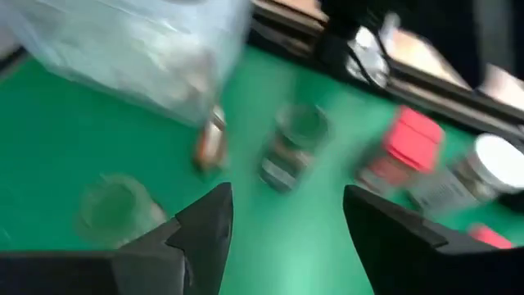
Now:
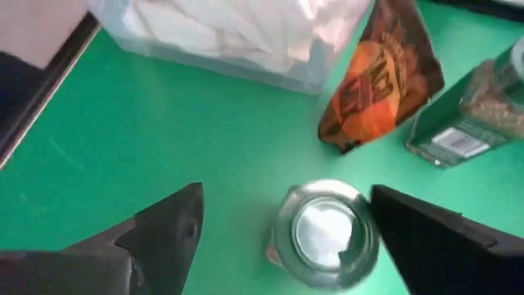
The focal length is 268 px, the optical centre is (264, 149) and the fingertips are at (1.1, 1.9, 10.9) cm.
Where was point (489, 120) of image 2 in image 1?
[285, 158]
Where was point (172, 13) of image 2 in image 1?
[82, 54]
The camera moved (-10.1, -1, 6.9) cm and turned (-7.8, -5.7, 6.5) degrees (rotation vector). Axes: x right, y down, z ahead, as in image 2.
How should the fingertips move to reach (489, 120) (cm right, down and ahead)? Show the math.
Same point in image 1: (285, 158)
Lens distortion: small
Without the rotation = (285, 158) rotated by (7.8, 5.7, -6.5) degrees = (311, 117)
Disparity in x = 311 - 489 = -178 px
Pixels from centre = 311 - 264 = 47 px
Depth = (focal length * move right - pixels from centre * move ahead) / disparity = (268 * (-10.1) - 47 * 6.9) / (-178) = (-2706.8 - 324.3) / (-178) = -3031.1 / (-178) = 17.0 cm
Right of the camera ~ 14.5 cm
Down from the camera ~ -1.9 cm
From the fingertips = (right, down, depth) - fingertips = (14.5, -1.9, 17.0) - (1.1, 1.9, 10.9) = (13.4, -3.8, 6.1) cm
If I closed now, would that point be between the fingertips? no
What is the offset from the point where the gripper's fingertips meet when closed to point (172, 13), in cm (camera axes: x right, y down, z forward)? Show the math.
Same point in image 1: (82, 54)
Lens distortion: small
Without the rotation = (82, 54) rotated by (7.8, 5.7, -6.5) degrees = (99, 38)
Disparity in x = 99 - 172 = -73 px
Pixels from centre = 99 - 264 = -165 px
Depth = (focal length * move right - pixels from centre * move ahead) / disparity = (268 * (-10.1) - (-165) * 6.9) / (-73) = (-2706.8 - (-1138.5)) / (-73) = -1568.3 / (-73) = 21.5 cm
Right of the camera = (x - centre x) * depth / focal length = (172 - 264) * 21.5 / 268 = -7.4 cm
Down from the camera = (y - centre y) * depth / focal length = (13 - 149) * 21.5 / 268 = -10.9 cm
From the fingertips = (right, down, depth) - fingertips = (-7.4, -10.9, 21.5) - (1.1, 1.9, 10.9) = (-8.5, -12.8, 10.6) cm
If I closed now, would that point be between the fingertips? no
